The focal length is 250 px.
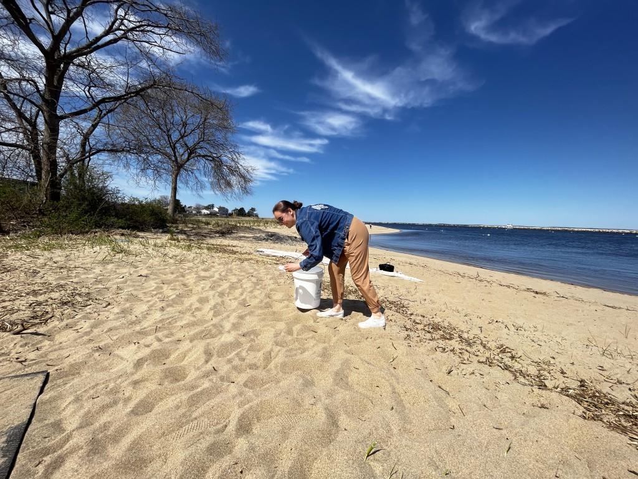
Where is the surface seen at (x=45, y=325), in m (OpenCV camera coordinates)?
(-2.88, 0.90, 2.68)

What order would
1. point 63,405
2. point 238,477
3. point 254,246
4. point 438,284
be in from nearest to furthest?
point 238,477, point 63,405, point 438,284, point 254,246

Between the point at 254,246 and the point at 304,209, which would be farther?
the point at 254,246

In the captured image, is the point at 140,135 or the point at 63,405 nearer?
the point at 63,405

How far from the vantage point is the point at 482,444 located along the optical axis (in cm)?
179

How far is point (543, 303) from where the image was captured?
5867 millimetres

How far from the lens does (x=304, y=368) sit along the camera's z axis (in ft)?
8.18

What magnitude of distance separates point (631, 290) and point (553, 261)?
7572 millimetres

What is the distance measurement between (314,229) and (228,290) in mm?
2175

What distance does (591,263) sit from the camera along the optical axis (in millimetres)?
15898

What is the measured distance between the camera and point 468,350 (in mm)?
3174

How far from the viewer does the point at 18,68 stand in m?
7.46

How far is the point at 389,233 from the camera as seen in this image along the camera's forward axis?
154ft

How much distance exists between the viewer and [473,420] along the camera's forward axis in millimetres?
2014

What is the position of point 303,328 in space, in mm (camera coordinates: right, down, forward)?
(-199, 1160, 3320)

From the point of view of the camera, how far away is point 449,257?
52.4 ft

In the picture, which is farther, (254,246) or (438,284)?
(254,246)

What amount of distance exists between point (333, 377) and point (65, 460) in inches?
71.5

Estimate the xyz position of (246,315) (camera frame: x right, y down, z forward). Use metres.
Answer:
(-1.00, 1.05, 3.52)

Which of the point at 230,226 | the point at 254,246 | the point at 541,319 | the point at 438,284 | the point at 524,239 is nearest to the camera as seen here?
the point at 541,319

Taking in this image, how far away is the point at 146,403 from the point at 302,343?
60.0 inches

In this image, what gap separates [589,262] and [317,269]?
21195 mm

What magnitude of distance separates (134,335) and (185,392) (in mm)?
1187
